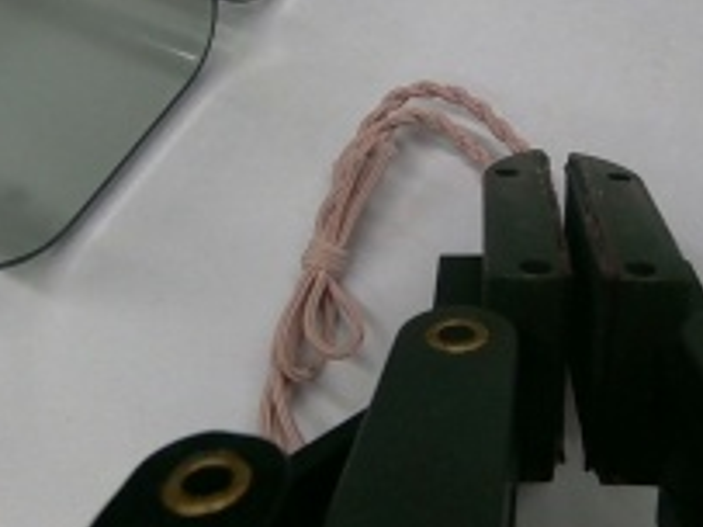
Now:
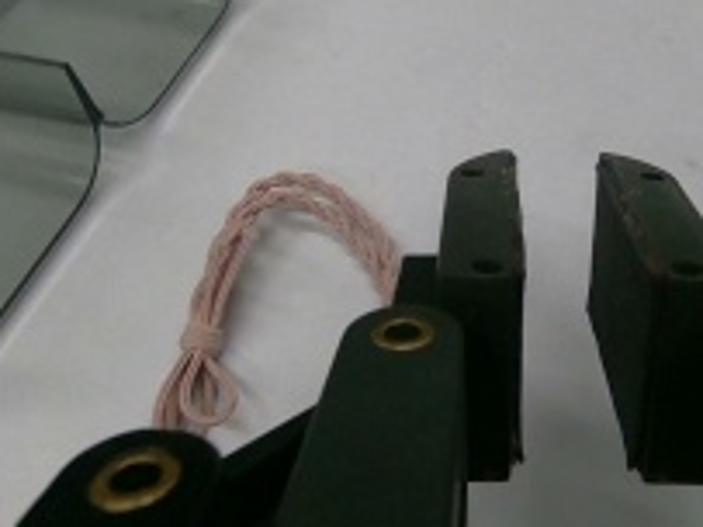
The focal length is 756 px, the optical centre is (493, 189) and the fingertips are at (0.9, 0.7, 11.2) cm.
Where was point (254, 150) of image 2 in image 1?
[382, 48]
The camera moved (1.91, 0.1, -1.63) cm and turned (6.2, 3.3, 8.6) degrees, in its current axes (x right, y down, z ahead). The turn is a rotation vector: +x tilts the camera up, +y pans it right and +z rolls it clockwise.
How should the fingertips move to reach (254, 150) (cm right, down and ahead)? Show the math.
Match in image 1: (382, 48)
Lens distortion: small
With the camera's turn undone = (382, 48) rotated by (-6.2, -3.3, -8.6) degrees = (325, 151)
Shift in x = 325 - 254 = 71 px
Pixels from centre = 325 - 493 = -168 px
Depth = (focal length * move right - pixels from centre * move ahead) / shift = (756 * 1.91 - (-168) * (-1.63)) / 71 = (1443.96 - 273.84) / 71 = 1170.12 / 71 = 16.5 cm
Right of the camera = (x - centre x) * depth / focal length = (254 - 493) * 16.5 / 756 = -5.2 cm
Down from the camera = (y - centre y) * depth / focal length = (150 - 189) * 16.5 / 756 = -0.9 cm
Offset = (right, down, depth) - fingertips = (-5.2, -0.9, 16.5) - (0.9, 0.7, 11.2) = (-6.1, -1.6, 5.3) cm
Would closing now pinch that exact spot? no
